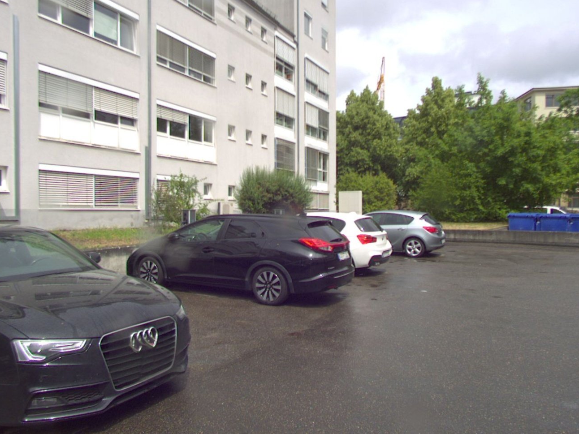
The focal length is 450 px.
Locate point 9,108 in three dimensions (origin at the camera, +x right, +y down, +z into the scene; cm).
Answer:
(-828, -312, 1267)

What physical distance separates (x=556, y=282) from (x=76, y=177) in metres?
14.1

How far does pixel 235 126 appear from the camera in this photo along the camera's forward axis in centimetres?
2335

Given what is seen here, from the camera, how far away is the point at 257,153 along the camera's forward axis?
25.4m

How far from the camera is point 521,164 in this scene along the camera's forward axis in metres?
26.1

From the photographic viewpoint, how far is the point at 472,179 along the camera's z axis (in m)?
26.7

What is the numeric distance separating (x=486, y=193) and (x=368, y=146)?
18.1 metres

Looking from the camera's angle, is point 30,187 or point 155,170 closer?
point 30,187

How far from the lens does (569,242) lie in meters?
17.0

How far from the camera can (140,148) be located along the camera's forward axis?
17370mm

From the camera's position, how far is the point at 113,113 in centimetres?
1620

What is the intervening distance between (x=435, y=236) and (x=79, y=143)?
12.3m

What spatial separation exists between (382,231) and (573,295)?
12.1ft

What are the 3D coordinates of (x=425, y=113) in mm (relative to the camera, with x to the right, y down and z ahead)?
(13283, -9875, 44850)

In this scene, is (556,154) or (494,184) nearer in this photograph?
(556,154)

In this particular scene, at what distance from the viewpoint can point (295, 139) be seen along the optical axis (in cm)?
2976

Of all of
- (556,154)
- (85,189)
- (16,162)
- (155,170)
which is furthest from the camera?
(556,154)

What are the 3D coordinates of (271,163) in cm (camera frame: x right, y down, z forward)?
(-109, -314, 2693)

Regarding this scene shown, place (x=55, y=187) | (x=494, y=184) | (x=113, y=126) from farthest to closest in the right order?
1. (x=494, y=184)
2. (x=113, y=126)
3. (x=55, y=187)

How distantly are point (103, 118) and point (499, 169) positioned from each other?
851 inches

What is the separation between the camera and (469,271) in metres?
11.9

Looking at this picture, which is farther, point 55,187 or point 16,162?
point 55,187

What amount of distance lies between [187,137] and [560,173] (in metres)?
21.8
